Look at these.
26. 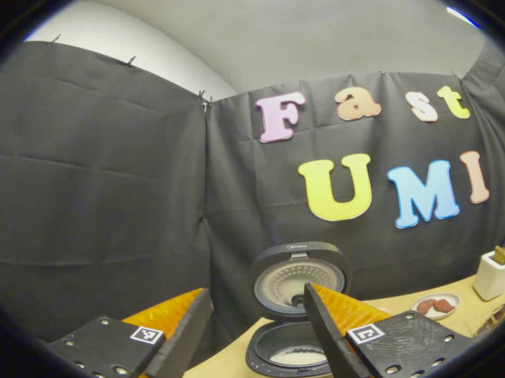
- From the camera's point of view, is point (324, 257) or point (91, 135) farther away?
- Out of point (91, 135) and point (324, 257), the one further from the camera is point (91, 135).
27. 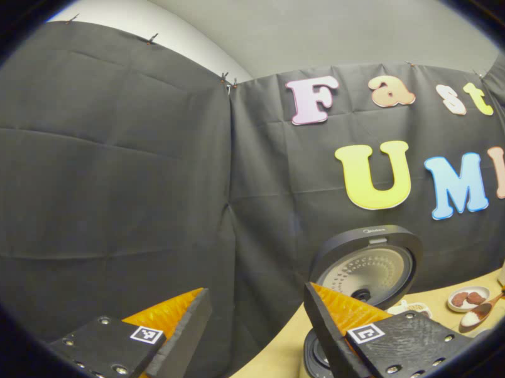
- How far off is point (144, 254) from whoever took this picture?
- Point (144, 254) sits 23.3 inches from the camera.
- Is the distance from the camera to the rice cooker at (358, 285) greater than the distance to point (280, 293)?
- No.
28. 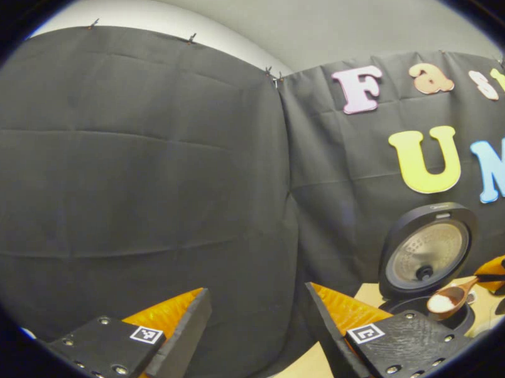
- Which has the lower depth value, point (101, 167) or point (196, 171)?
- Comparing point (101, 167) and point (196, 171), the smaller distance from the camera belongs to point (101, 167).
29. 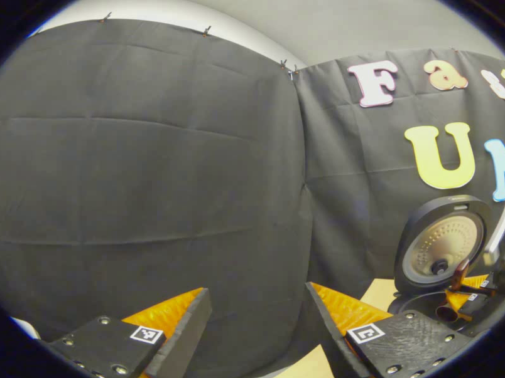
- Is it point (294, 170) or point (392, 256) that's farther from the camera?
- For point (294, 170) versus point (392, 256), the deeper object is point (294, 170).
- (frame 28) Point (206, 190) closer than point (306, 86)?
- Yes.
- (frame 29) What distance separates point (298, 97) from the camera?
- The distance between the camera and point (298, 97) comes out to 45.2 inches.
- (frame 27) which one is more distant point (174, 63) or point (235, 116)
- Of point (174, 63) and point (235, 116), the more remote from the camera is point (235, 116).
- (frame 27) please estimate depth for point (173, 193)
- Point (173, 193) lies at roughly 30.0 inches from the camera.
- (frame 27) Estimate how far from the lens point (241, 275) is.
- The range from the camera to point (241, 275) is 36.1 inches.
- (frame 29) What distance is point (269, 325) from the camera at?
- Seen from the camera, point (269, 325) lies at a depth of 28.7 inches.
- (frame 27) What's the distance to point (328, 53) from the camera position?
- The depth at point (328, 53) is 78.4 inches.
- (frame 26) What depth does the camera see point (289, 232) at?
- Along the camera's viewing axis, point (289, 232) is 35.7 inches out.
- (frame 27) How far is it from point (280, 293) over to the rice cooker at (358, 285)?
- The estimated distance from the rice cooker at (358, 285) to point (280, 293) is 24.7 inches.
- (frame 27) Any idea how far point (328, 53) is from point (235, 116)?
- Point (235, 116) lies at a distance from point (328, 53) of about 83.6 inches.
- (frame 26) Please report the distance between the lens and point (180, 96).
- Along the camera's viewing axis, point (180, 96) is 45.8 inches out.
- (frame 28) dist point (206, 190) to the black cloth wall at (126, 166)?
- The 3D distance between point (206, 190) and the black cloth wall at (126, 166) comes to 12.1 inches.
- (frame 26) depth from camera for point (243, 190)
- Judging by eye, point (243, 190) is 41.4 inches from the camera.
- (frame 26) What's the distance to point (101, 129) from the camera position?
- From where the picture was taken, point (101, 129) is about 26.0 inches away.
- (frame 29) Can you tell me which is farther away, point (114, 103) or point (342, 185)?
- Between point (114, 103) and point (342, 185), the greater distance from the camera belongs to point (342, 185).
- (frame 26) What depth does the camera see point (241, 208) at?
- The estimated depth of point (241, 208) from the camera is 40.5 inches.
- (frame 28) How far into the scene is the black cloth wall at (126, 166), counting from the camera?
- From the lens, the black cloth wall at (126, 166) is about 20.7 inches away.
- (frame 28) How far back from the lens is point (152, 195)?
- Point (152, 195) lies at roughly 22.7 inches from the camera.
